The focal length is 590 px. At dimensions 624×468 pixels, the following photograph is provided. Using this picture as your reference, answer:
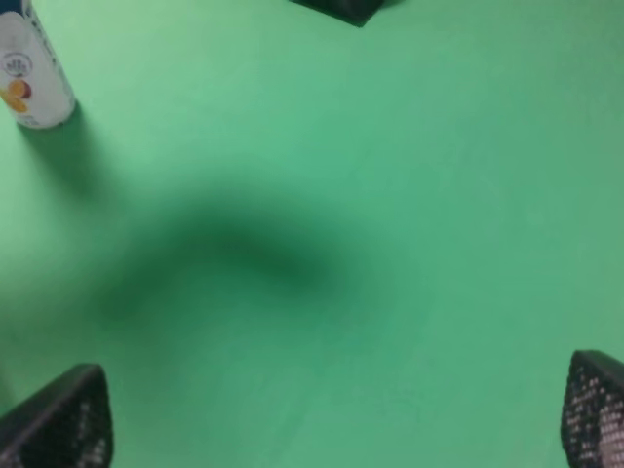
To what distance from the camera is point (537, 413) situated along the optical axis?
0.35 meters

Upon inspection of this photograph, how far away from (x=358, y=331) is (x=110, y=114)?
0.893 ft

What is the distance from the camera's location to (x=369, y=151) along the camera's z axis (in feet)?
1.54

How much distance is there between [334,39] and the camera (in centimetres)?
54.4

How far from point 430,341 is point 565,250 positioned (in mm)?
124

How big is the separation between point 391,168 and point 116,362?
241mm

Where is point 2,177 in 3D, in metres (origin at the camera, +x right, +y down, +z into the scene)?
(-0.233, -0.043, 0.449)

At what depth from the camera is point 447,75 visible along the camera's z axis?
51.9cm

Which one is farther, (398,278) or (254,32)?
(254,32)

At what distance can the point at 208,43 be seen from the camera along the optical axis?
1.758 ft

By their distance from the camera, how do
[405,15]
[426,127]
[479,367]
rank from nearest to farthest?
[479,367] < [426,127] < [405,15]

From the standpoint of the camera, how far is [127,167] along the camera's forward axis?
1.498ft

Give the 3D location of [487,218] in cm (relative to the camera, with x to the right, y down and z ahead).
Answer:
(12.6, -1.2, 43.3)

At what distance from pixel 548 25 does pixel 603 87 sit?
88 mm

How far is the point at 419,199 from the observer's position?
442mm

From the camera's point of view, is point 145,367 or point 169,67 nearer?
point 145,367

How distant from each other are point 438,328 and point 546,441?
0.289ft

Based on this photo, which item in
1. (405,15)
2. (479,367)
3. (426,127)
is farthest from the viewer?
(405,15)

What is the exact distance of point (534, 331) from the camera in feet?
1.25

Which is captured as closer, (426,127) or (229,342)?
(229,342)

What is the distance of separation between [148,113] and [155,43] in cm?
8.5

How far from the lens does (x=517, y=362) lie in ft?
1.21

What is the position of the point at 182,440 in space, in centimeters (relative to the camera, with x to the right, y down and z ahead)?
(-7.5, 11.8, 34.4)
